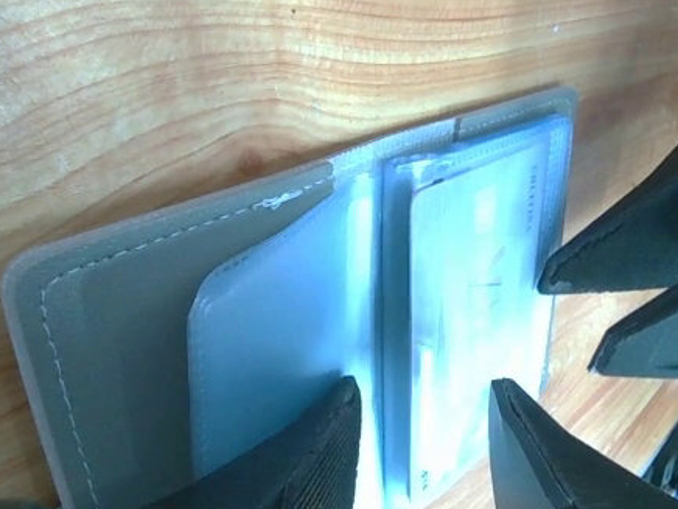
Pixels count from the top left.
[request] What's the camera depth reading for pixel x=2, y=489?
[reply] I'd say 10.1 cm.
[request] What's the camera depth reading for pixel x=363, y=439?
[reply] I'd say 15.6 cm.
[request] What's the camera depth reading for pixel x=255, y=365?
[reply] I'd say 11.9 cm.
